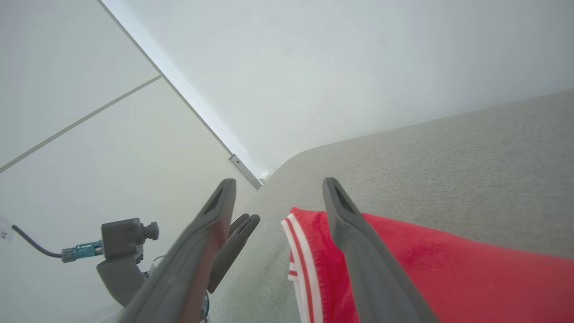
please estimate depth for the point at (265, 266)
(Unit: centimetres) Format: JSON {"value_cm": 29.6}
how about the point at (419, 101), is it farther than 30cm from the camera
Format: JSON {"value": true}
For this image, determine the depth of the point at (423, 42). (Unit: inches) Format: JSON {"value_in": 15.6}
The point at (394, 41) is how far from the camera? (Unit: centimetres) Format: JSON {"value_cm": 42.7}
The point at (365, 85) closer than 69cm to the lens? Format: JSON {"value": true}
